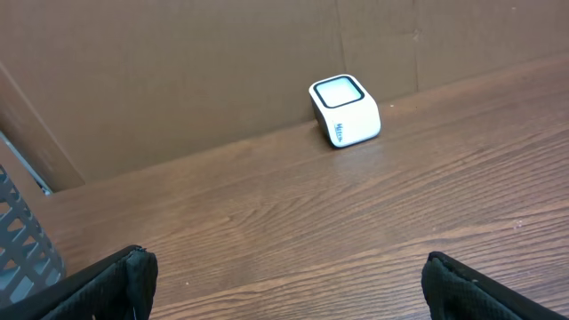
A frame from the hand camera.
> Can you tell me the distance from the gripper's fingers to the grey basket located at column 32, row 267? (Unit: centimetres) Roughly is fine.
32 cm.
